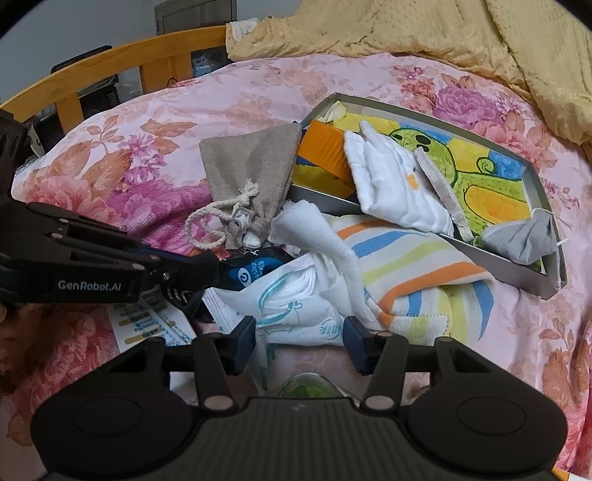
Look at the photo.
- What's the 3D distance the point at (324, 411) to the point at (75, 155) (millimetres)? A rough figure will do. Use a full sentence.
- distance from the point at (324, 411) to the point at (75, 155) is roughly 325 mm
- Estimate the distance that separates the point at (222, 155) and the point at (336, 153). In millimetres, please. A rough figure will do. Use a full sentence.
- The distance separating the point at (222, 155) and the point at (336, 153) is roughly 112 mm.
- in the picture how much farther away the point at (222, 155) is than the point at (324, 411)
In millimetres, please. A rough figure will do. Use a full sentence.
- Along the optical axis, the point at (222, 155) is offset behind the point at (324, 411) by 200 mm.
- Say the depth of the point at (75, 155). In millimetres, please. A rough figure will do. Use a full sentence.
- The point at (75, 155) appears at a camera distance of 208 mm.
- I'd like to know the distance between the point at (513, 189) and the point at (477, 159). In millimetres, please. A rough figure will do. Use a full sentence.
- The point at (513, 189) and the point at (477, 159) are 74 mm apart.
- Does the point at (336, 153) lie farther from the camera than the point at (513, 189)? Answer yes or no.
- no
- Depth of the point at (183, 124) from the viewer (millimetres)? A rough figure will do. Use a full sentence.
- From the viewpoint of this photo, the point at (183, 124) is 269 mm away.
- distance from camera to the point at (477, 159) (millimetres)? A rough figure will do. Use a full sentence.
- The point at (477, 159) lies at roughly 338 mm from the camera.
